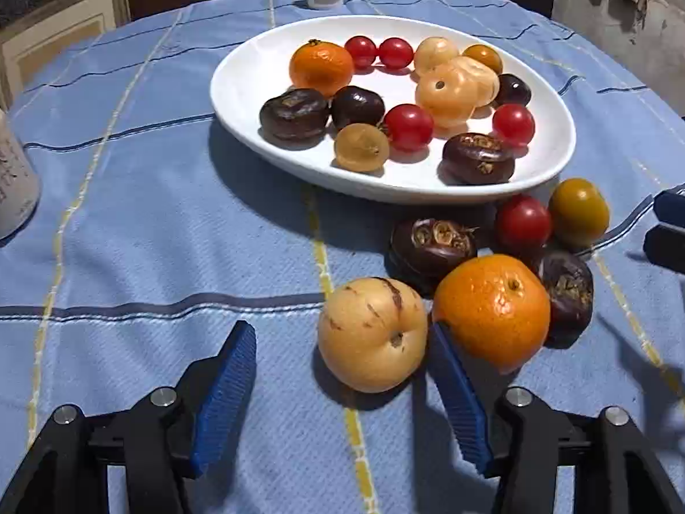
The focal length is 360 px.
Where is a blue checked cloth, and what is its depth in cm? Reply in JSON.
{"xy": [162, 233], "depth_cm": 17.1}
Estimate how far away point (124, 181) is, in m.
0.199
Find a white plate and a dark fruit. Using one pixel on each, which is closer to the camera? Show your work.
White plate: pixel (252, 75), depth ≈ 23.9 cm
Dark fruit: pixel (293, 116), depth ≈ 18.8 cm
Depths: 18.8 < 23.9
Answer: dark fruit
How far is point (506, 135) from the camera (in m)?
0.201
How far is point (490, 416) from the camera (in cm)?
6.9
